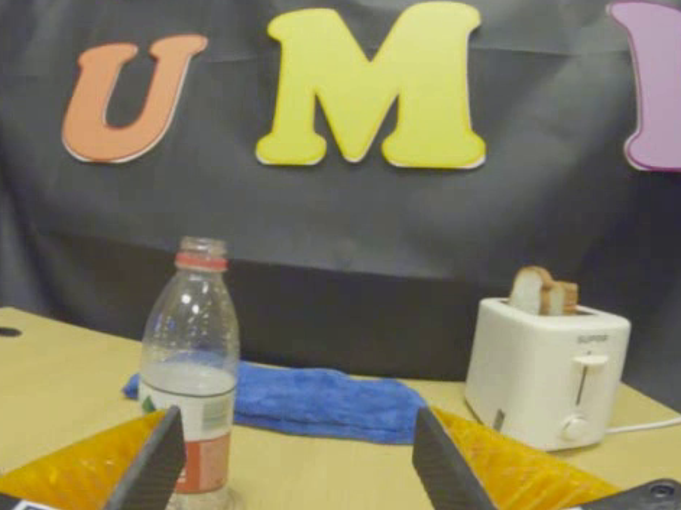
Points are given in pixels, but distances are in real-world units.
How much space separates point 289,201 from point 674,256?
2.048 feet

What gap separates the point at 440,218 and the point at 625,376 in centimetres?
43.0

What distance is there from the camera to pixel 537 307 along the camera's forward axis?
0.52m

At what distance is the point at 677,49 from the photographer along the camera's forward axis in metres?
0.51

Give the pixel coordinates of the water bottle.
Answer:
(191, 376)

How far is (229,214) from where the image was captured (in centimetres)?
78.5

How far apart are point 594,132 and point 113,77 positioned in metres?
0.99

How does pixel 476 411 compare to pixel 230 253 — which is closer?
pixel 476 411

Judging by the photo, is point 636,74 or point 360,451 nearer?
point 360,451

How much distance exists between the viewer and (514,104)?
0.64 meters

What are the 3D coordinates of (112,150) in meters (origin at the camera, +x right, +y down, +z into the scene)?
(-0.481, -0.242, 0.877)

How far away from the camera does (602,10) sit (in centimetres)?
58.6

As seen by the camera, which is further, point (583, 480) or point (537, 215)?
point (537, 215)

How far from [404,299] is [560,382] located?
0.33m

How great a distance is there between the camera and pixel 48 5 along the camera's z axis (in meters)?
1.01

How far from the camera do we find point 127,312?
33.54 inches

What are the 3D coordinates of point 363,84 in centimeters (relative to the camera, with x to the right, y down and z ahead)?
(4.2, -31.6, 71.9)

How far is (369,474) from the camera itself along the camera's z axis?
400 mm
